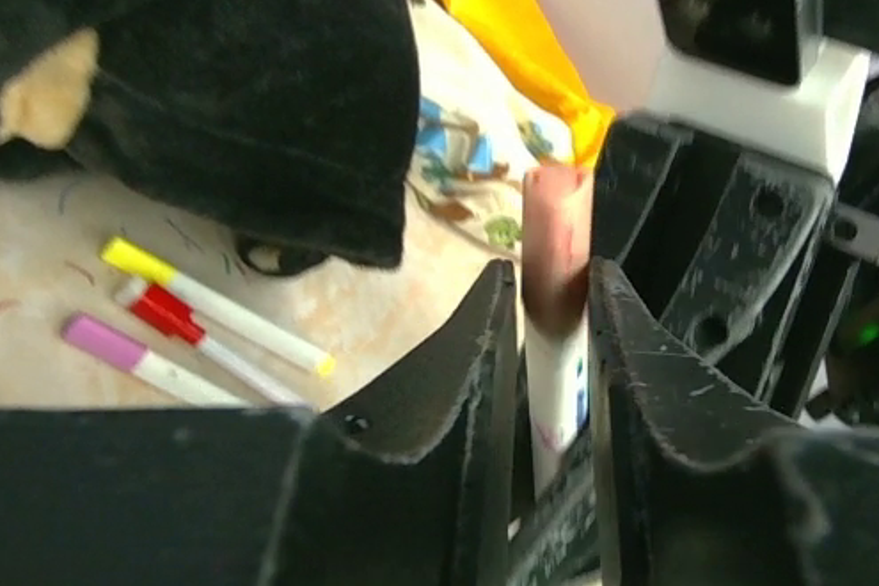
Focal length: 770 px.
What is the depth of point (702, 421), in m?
0.034
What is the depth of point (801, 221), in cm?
17.5
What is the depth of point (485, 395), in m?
0.083
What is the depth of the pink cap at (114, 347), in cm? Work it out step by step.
Real size ≈ 3.2 cm
Edge pixels: (67, 323), (141, 362)
Size in the image = √((141 - 67)² + (362 - 323)²) = 84 px
Depth = focal length · real size / size in the image = 770 · 3.2 / 84 = 29.3 cm
